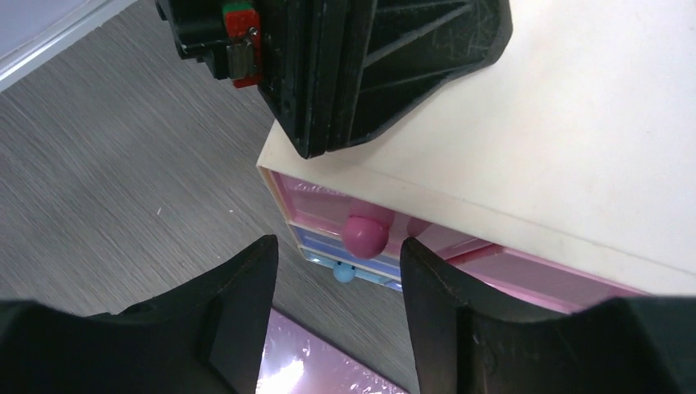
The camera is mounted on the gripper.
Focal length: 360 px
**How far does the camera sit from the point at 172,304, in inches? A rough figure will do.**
Around 3 inches.

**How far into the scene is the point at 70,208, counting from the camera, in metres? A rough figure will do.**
Around 0.34 metres.

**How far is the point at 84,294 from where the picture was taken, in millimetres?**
Around 317 millimetres.

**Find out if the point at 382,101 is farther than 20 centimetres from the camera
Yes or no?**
No.

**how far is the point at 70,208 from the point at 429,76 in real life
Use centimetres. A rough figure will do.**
Around 37 centimetres.

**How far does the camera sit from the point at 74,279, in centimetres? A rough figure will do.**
Around 32 centimetres.

